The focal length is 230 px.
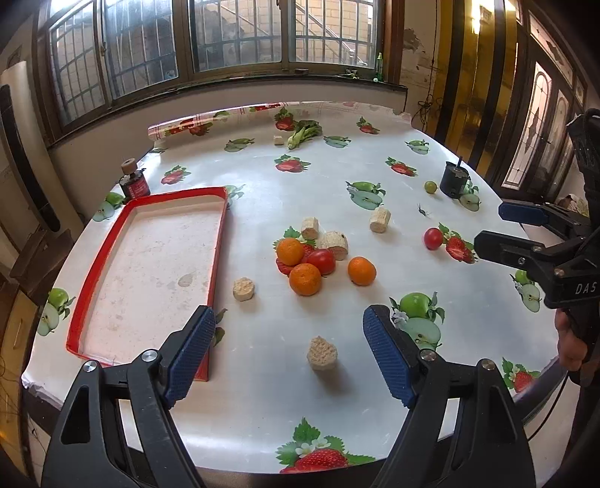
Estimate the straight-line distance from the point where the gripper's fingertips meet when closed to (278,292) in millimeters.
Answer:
140

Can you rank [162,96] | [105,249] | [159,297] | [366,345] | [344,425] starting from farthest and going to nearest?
1. [162,96]
2. [105,249]
3. [159,297]
4. [366,345]
5. [344,425]

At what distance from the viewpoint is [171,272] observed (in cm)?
28.6

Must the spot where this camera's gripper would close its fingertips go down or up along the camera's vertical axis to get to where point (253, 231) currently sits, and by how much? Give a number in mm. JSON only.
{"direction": "up", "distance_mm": 57}

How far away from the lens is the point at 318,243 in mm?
322

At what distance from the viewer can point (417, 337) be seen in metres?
0.219

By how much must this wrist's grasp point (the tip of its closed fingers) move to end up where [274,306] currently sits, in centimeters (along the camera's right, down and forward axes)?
(-1.5, 3.4, 12.5)

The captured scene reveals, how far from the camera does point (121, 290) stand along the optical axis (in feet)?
0.860

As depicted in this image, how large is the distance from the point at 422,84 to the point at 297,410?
1749 mm

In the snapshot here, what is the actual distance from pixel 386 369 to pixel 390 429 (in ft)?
0.505

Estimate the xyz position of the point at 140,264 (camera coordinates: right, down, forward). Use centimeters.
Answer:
(-22.1, 2.6, 29.4)

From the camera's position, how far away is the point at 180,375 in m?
0.071

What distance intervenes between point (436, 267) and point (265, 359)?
26.3cm

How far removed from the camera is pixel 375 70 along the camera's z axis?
1094 mm

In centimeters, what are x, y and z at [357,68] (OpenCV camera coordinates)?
(43.7, -112.4, 109.5)

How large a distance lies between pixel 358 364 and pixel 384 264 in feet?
0.465

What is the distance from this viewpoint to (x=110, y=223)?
0.364m

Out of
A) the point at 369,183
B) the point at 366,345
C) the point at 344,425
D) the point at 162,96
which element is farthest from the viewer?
the point at 162,96

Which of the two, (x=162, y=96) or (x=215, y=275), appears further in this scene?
(x=162, y=96)

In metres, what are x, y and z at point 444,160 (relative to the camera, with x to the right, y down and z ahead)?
(0.429, -0.234, 0.495)

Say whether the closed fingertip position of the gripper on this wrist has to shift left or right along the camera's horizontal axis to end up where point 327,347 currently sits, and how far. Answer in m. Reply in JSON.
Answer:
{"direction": "right", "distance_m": 0.036}

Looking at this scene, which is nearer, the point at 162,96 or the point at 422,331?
the point at 422,331

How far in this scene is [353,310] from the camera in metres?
0.250

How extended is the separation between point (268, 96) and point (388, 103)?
769 mm

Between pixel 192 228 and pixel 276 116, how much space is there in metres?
0.477

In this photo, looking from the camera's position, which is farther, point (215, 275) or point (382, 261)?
point (382, 261)

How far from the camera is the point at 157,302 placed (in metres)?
0.253
